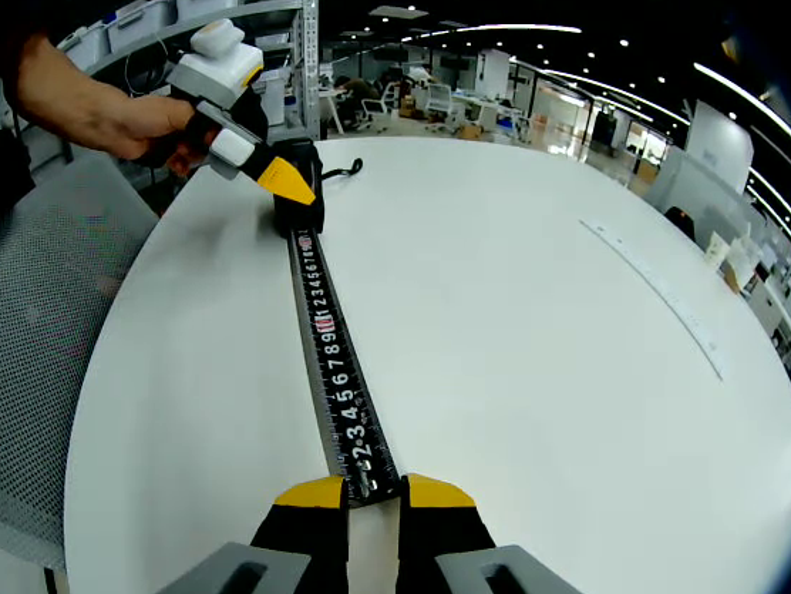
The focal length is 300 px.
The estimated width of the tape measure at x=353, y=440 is 26mm.
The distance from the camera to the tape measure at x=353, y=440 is 122mm.
